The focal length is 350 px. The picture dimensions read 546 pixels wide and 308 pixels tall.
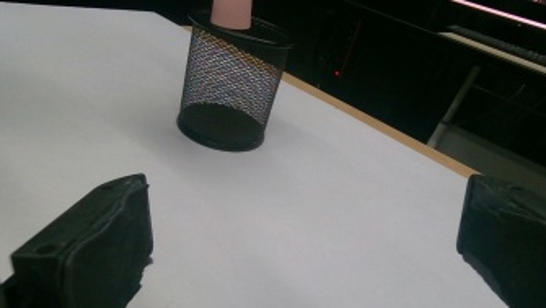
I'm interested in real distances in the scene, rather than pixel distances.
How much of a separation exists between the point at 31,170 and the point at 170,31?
1.364 ft

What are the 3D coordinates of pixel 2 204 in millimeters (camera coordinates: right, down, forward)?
(-150, 28, 193)

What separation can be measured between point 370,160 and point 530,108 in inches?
56.60

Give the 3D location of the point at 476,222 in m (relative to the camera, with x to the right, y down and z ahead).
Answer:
(0.049, 0.017, 0.085)

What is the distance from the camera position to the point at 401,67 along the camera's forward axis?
167.7 cm

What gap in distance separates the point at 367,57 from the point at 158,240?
5.817 feet

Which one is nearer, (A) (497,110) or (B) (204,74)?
(B) (204,74)

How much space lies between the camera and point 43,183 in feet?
0.710

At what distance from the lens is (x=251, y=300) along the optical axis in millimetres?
183

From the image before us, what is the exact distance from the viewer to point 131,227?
7.8 cm

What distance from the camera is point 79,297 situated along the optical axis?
5.8 centimetres

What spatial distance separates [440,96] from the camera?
1.573m

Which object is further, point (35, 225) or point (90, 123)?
point (90, 123)

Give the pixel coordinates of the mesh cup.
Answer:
(230, 85)

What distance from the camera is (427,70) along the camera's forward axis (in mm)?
1598

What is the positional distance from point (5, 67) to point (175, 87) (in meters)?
0.154

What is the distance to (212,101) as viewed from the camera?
288 millimetres

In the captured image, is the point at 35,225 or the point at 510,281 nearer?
the point at 510,281
